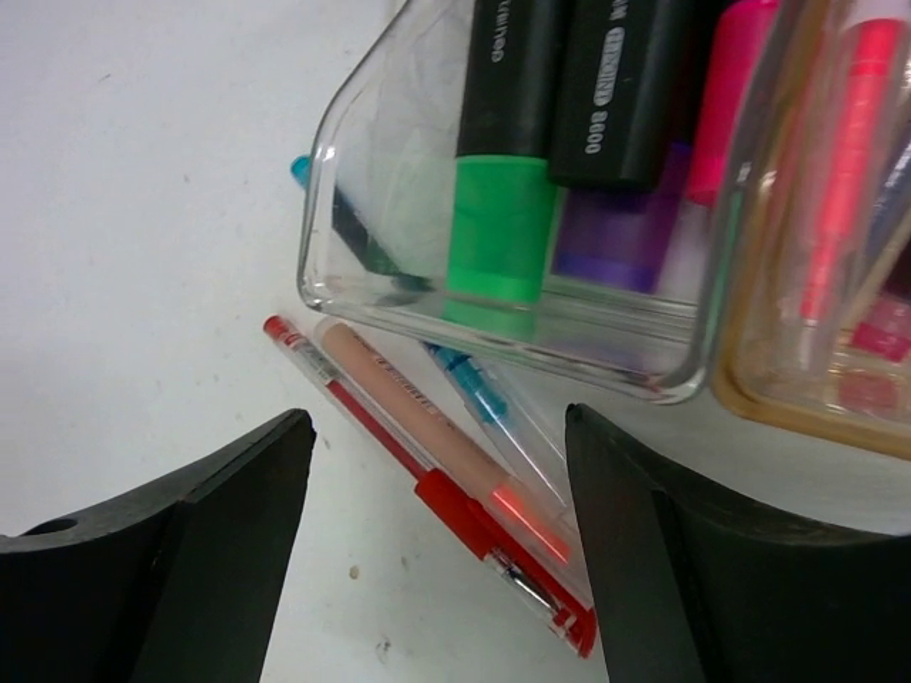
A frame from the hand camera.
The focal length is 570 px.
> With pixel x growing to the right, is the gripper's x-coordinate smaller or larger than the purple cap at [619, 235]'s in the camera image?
smaller
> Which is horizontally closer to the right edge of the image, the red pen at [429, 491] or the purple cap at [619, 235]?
the purple cap
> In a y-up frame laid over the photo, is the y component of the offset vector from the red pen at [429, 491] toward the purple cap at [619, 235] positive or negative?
positive
